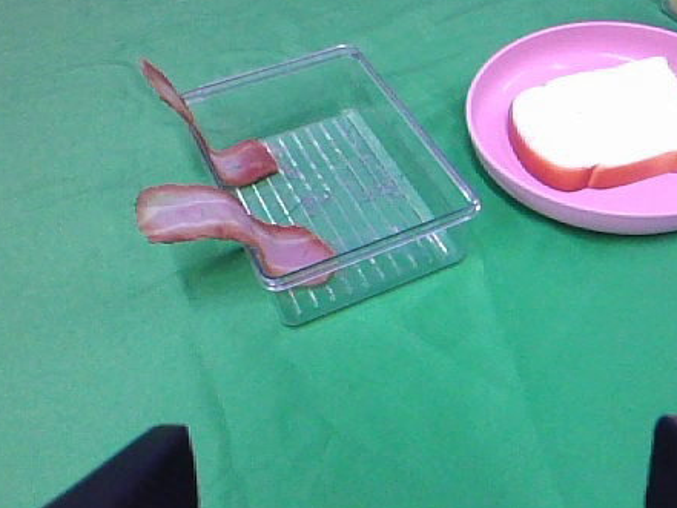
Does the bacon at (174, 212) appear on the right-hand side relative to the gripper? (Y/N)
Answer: N
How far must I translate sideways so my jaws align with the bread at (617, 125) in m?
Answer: right by 0.140 meters
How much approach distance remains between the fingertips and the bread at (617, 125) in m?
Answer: 0.413 meters
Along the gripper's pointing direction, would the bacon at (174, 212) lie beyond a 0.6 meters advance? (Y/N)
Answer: N
